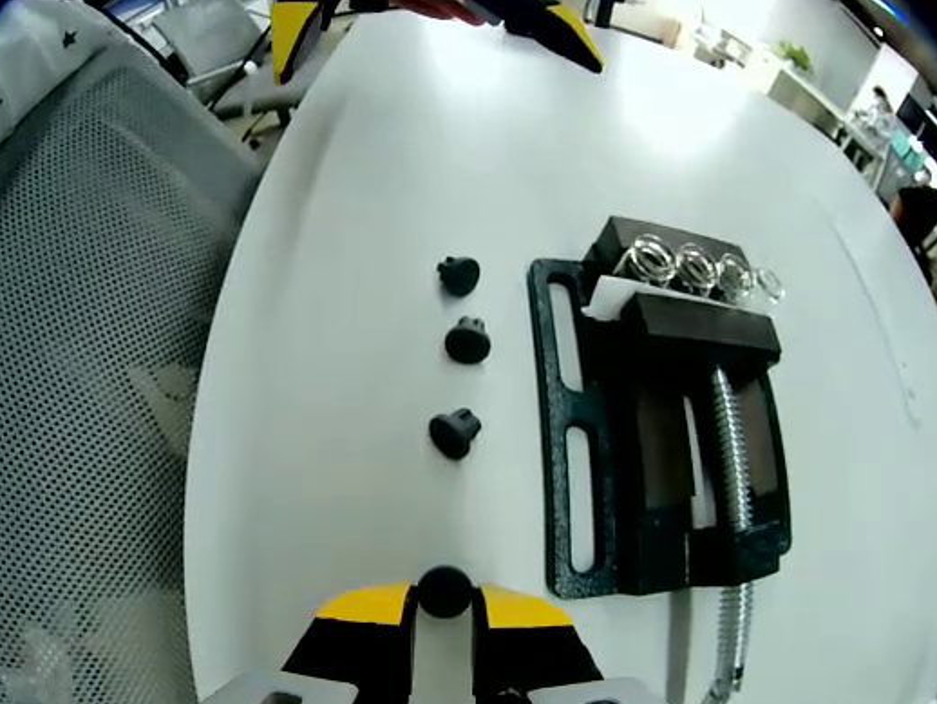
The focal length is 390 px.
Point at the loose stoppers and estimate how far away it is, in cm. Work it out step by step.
Pixel: (467, 341)
Edge pixels: (444, 342), (489, 342)
Apparent size = 489 - 444 = 45 px
Actual size: about 1.8 cm
Depth = focal length * actual size / apparent size = 390 * 1.8 / 45 = 15.6 cm
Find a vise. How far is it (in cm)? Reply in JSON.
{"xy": [662, 415], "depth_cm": 12.8}
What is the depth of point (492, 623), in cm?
8.1
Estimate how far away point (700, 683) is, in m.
0.113
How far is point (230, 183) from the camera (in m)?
0.203
